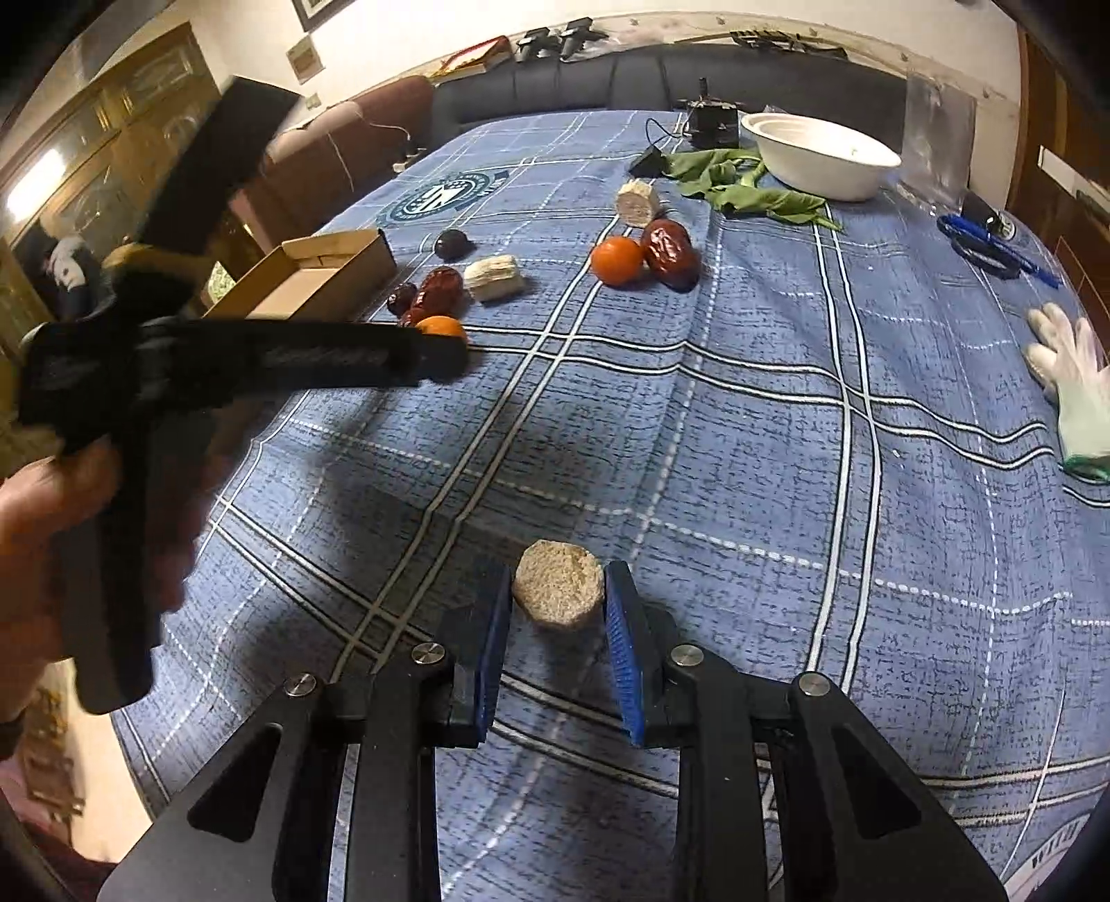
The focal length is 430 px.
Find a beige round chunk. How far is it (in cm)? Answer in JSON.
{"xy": [559, 587], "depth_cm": 11.4}
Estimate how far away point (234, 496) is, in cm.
20.5
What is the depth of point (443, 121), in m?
1.207
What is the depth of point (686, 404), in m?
0.169
